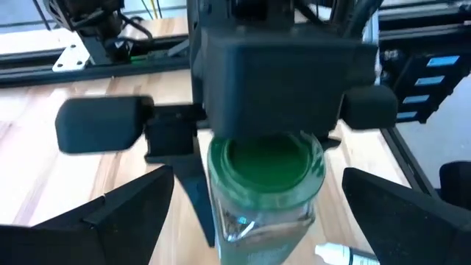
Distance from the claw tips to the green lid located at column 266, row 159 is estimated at 1.2 in.
